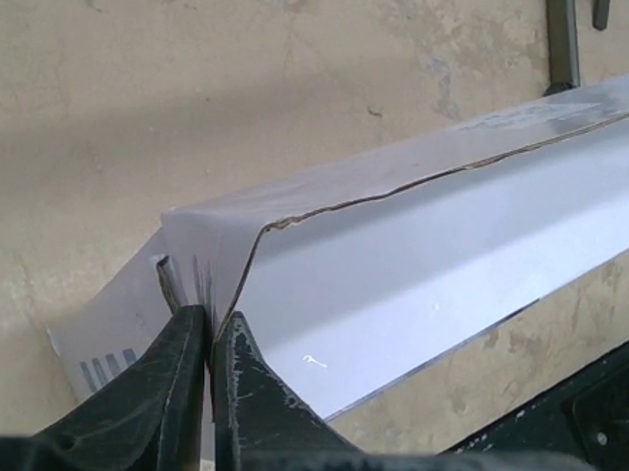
**How far left or right should I steer the arm to line up with the box at column 380, row 253 (centimetres)? Digits only. Positive means right.**
5.1

**What's the along-axis gap between the gripper tips and the box at column 380, row 253 (centimetres)? Digits only.**
4.1

